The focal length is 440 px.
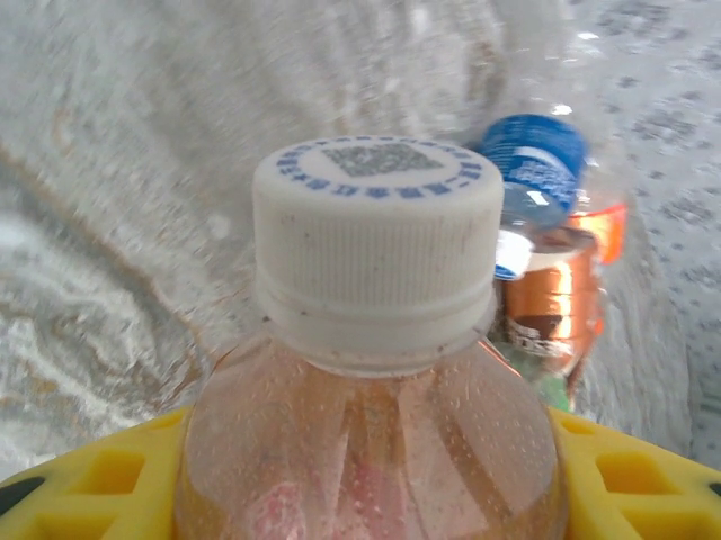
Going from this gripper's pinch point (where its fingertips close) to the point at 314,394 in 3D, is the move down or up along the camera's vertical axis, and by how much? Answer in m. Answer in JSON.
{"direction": "up", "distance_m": 0.016}

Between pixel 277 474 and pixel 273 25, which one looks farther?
pixel 273 25

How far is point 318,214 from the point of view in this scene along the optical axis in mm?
56

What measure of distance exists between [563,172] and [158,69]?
0.21 metres

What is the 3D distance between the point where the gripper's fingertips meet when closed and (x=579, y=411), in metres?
0.39

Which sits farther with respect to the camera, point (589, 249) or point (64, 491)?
point (589, 249)

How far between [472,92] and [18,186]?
0.824ft

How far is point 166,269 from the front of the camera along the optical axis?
17.5 centimetres

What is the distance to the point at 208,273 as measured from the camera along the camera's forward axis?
186 millimetres

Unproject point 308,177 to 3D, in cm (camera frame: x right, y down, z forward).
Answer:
(-0.8, -1.3, 6.3)

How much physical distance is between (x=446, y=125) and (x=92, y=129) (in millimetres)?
194

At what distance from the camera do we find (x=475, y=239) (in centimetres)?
6.1

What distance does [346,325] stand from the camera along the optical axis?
0.202 ft

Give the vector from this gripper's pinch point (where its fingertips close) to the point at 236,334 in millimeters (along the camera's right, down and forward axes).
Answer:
(-59, -7, 102)

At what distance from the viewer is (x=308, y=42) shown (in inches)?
8.22

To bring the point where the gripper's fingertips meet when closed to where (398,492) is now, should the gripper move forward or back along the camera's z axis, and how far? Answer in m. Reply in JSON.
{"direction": "back", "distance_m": 0.032}

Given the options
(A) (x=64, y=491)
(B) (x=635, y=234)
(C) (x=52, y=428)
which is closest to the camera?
(A) (x=64, y=491)

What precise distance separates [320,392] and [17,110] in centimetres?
14.9

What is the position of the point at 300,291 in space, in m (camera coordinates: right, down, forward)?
(-0.009, 0.003, 0.062)

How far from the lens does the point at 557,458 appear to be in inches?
2.72

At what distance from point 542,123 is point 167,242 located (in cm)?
20.7

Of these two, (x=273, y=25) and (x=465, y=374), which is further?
(x=273, y=25)

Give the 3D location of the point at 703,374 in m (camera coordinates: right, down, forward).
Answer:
(0.547, 0.168, 0.708)

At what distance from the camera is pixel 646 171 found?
1.547ft

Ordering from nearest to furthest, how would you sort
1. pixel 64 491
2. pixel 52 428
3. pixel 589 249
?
1. pixel 64 491
2. pixel 52 428
3. pixel 589 249

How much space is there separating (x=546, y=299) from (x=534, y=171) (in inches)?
3.26

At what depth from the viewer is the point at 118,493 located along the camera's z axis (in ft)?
0.21
